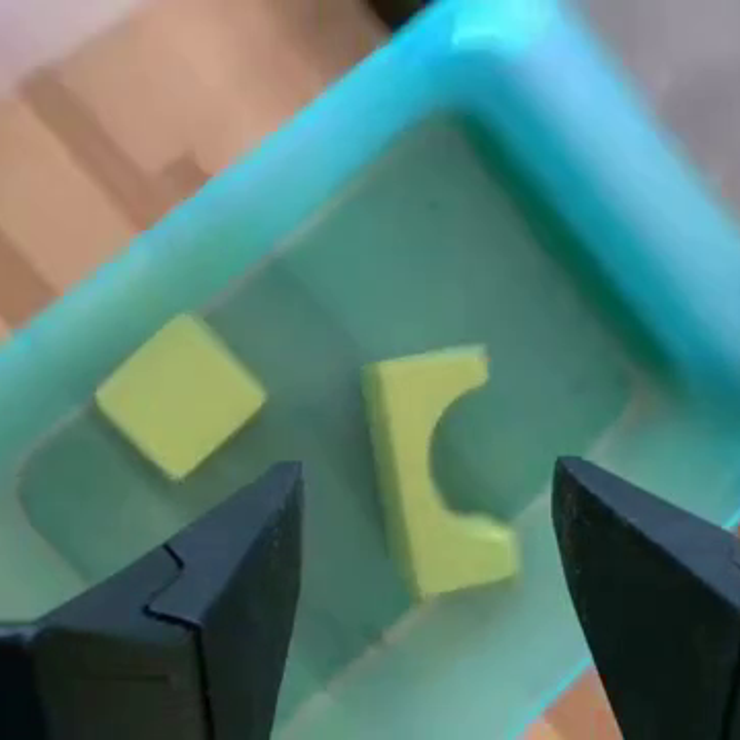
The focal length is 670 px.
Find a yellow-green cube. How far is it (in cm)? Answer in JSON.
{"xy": [179, 395], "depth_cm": 16.1}
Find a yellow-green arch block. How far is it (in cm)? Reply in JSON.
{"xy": [426, 473], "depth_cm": 17.3}
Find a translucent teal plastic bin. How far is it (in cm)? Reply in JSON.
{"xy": [317, 391], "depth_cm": 20.1}
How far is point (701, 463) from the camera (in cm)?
17.4
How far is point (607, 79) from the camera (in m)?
0.145
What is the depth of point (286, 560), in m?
0.089
